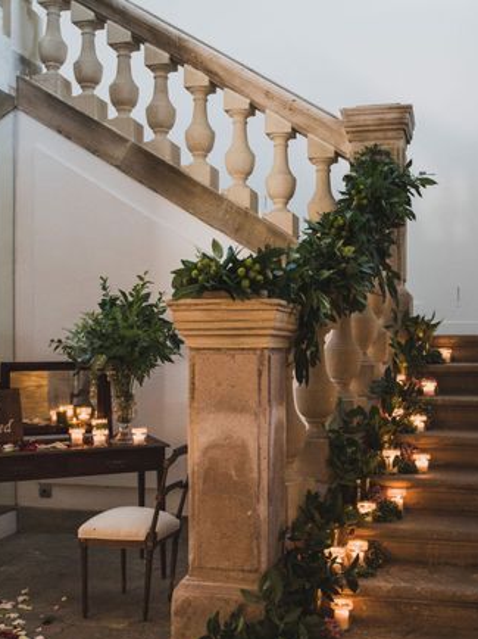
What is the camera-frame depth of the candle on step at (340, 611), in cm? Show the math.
Edge pixels: (342, 596), (342, 631)
True span across the view ≈ 13.4 cm
Apparent span = 631 - 596 = 35 px
Focal length ≈ 740 px
Depth = focal length * true span / apparent span = 740 * 13.4 / 35 = 283.3 cm
